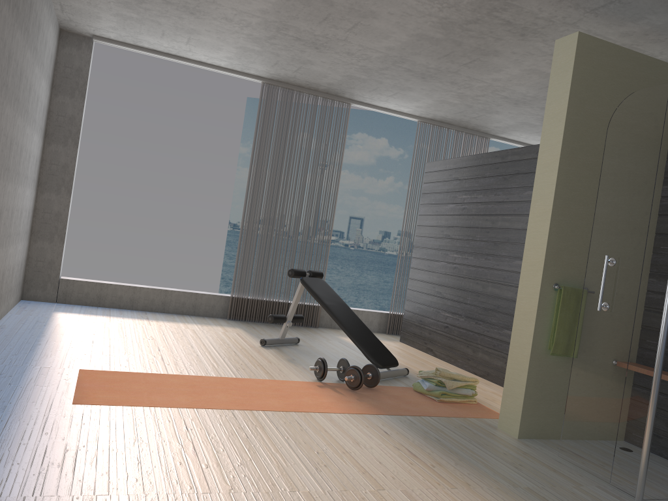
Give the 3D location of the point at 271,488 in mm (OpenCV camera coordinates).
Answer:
(-250, 957, 2321)

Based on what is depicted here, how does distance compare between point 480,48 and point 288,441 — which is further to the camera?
point 480,48

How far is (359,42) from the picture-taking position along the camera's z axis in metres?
4.96

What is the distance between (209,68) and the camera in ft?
20.8

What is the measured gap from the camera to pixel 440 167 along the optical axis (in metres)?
6.53

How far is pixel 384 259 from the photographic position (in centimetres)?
3605

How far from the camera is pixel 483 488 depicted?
2650 millimetres

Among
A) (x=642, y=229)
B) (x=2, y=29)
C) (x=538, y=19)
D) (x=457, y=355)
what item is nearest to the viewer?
(x=642, y=229)

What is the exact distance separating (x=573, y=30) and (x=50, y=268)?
5.27m

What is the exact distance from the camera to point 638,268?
2.93 metres

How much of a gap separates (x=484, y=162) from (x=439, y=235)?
0.99m

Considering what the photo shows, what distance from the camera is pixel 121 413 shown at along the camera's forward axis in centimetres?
295

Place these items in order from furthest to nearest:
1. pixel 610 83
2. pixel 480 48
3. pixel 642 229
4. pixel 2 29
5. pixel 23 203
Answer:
1. pixel 23 203
2. pixel 480 48
3. pixel 610 83
4. pixel 2 29
5. pixel 642 229

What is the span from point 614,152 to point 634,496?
5.80ft

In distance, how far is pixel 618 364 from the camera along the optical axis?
2969 mm

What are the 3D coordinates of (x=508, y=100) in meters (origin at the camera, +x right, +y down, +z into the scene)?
(1.82, -1.56, 6.02)

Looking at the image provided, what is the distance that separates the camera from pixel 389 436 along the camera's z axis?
10.5 feet

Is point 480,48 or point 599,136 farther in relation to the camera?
point 480,48

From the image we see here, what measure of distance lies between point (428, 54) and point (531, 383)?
2.94 metres

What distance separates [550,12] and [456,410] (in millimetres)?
2772

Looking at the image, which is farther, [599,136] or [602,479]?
[599,136]

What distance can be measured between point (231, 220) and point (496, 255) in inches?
1310

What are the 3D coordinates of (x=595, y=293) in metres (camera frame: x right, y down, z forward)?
(1.43, 0.24, 3.17)
